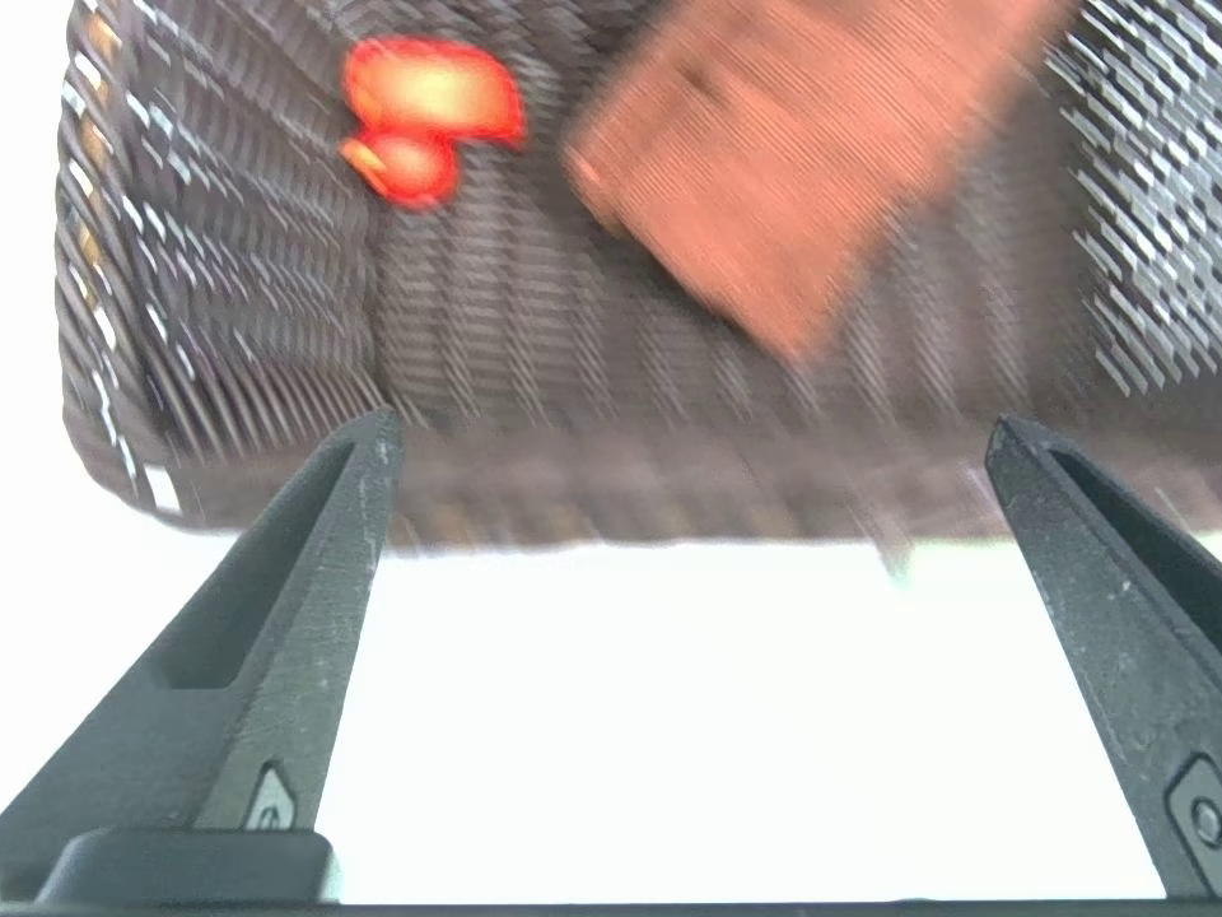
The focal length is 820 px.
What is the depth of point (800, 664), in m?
0.257
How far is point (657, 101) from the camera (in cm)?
21.4
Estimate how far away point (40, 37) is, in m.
0.297
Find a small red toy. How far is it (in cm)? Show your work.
Position in the image: (434, 91)
Edges: (358, 122), (525, 125)
Size in the image = sqrt((525 - 358)^2 + (125 - 122)^2) = 167 px
Actual size: about 5.4 cm
Distance = focal length * actual size / size in the image = 820 * 5.4 / 167 = 26.5 cm
